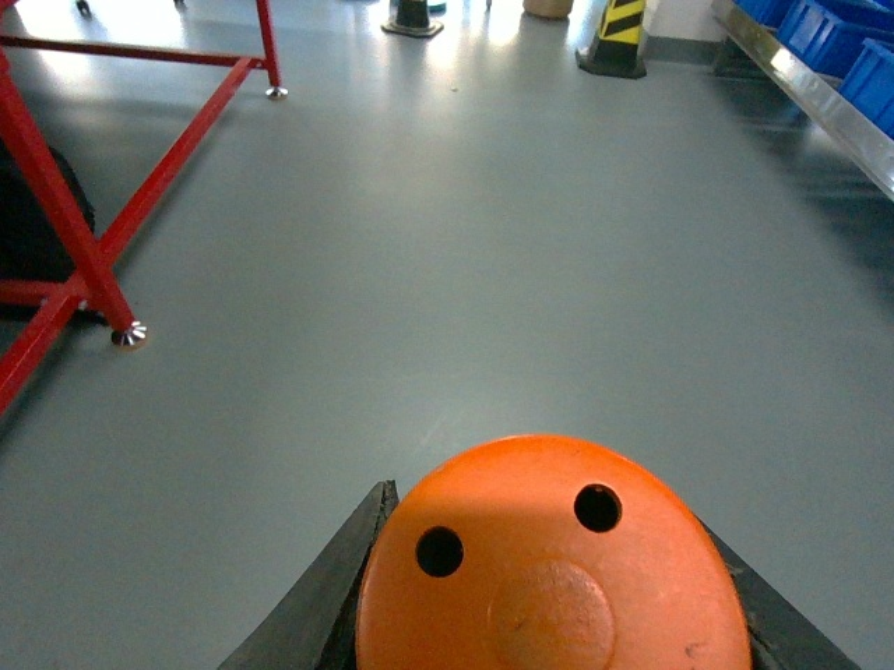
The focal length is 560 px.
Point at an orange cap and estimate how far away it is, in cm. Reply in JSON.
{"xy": [552, 572], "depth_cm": 6.4}
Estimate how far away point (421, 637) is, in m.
0.06
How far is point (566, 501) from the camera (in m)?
0.07
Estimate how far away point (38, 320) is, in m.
1.17
